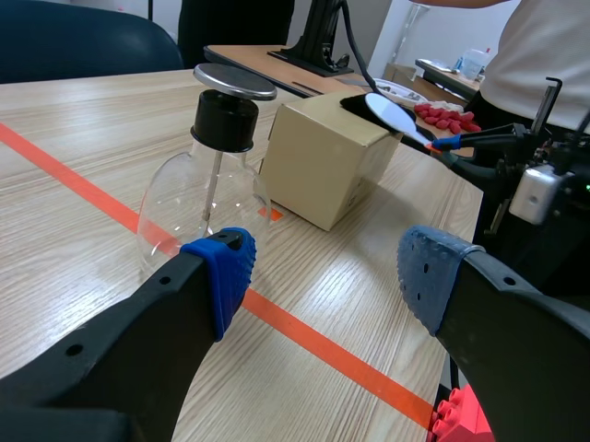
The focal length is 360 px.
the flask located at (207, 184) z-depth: 23.4cm
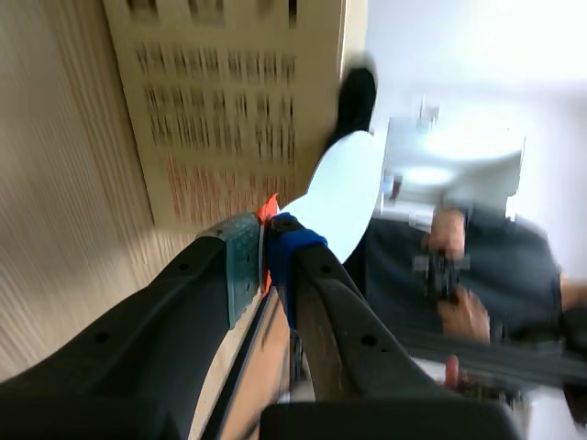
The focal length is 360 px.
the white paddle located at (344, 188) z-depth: 17.1cm
